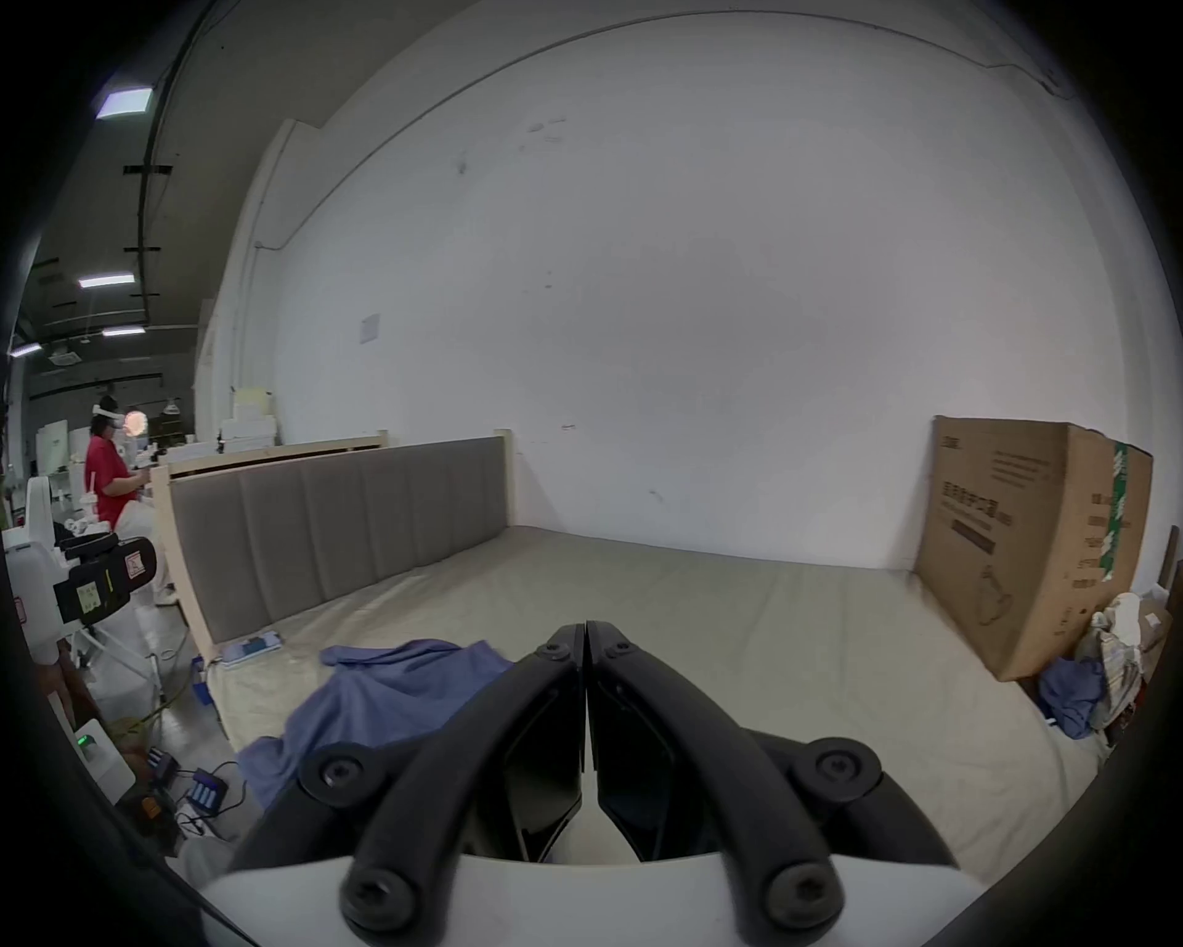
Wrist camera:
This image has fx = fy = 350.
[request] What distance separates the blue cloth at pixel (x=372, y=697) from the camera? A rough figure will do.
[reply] 42 cm
